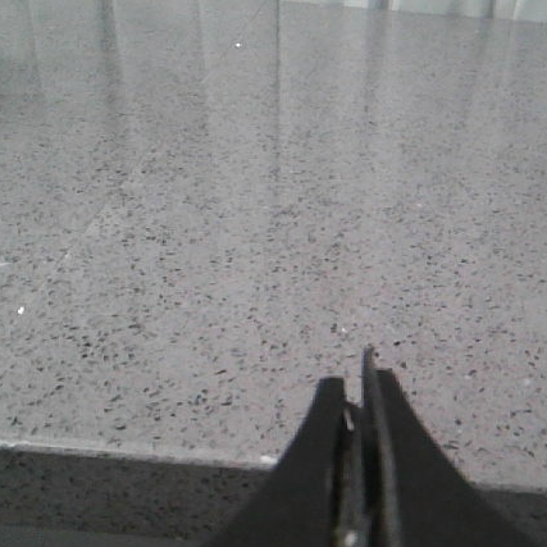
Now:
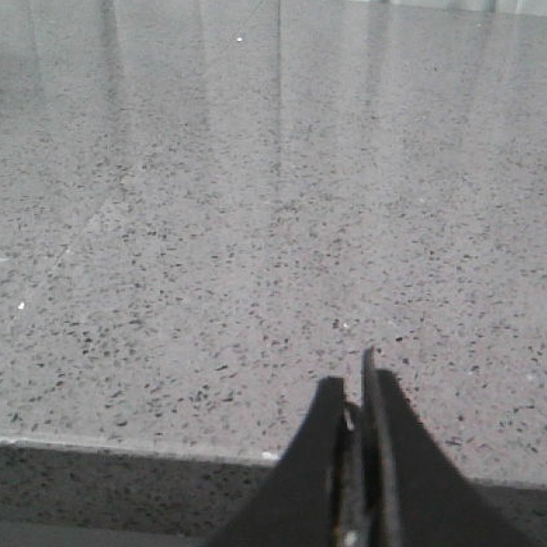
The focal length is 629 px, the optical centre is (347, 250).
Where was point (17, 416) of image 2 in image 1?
[16, 420]
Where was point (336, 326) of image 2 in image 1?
[334, 330]
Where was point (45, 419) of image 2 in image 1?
[44, 423]
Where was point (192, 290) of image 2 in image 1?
[191, 294]
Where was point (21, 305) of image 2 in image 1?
[20, 309]
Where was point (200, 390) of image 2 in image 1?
[199, 394]
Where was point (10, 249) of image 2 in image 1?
[10, 253]
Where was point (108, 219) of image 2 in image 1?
[107, 224]
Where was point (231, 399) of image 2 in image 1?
[229, 402]
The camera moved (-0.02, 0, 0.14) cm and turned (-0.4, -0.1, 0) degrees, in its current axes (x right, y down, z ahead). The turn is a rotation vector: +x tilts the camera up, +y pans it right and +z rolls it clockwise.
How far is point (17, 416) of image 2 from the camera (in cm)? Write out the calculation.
Same point in image 1: (16, 420)
Lens distortion: small
Without the rotation = (16, 420) rotated by (0.4, 0.1, 0) degrees = (18, 415)
Disparity in x = 18 - 17 = 1 px, too small to triangulate
Depth by eye ~ 18.6 cm
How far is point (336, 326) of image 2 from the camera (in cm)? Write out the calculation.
Same point in image 1: (334, 330)
Lens distortion: small
Without the rotation = (334, 330) rotated by (0.4, 0.1, 0) degrees = (335, 326)
Disparity in x = 335 - 336 = -1 px, too small to triangulate
Depth by eye ~ 23.2 cm
